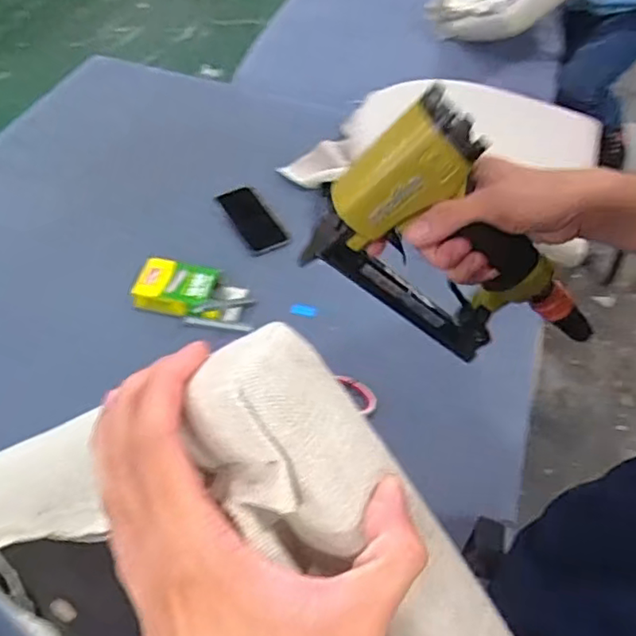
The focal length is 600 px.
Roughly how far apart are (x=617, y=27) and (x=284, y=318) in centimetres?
120.1

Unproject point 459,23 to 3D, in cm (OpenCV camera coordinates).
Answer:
(34.2, -71.4, 144.7)

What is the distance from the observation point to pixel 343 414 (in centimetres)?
23.0

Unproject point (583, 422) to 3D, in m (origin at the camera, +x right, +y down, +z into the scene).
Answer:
(0.746, 0.294, 1.681)

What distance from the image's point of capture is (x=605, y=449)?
160.3cm

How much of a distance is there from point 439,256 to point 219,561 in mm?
266

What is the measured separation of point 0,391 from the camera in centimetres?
84.6

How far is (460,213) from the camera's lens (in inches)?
14.67

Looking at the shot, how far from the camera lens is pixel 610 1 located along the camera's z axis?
1.44 m

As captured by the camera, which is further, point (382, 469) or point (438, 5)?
point (438, 5)

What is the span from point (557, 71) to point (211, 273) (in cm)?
111.6

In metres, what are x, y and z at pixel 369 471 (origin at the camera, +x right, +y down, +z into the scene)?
(0.020, 0.059, 0.231)

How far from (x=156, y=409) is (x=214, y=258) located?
0.76 metres

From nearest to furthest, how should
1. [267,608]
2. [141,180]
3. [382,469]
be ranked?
[267,608]
[382,469]
[141,180]

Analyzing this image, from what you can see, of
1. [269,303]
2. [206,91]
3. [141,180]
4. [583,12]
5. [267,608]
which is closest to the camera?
[267,608]

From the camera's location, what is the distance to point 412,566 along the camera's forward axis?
206 millimetres

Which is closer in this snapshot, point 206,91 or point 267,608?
point 267,608

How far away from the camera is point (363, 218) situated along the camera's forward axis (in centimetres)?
37.8

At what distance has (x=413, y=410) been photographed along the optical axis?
80.1 cm

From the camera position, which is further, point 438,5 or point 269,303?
point 438,5

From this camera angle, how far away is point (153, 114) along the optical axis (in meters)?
1.29

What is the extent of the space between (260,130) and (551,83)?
2.579ft

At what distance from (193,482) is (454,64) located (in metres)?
1.62
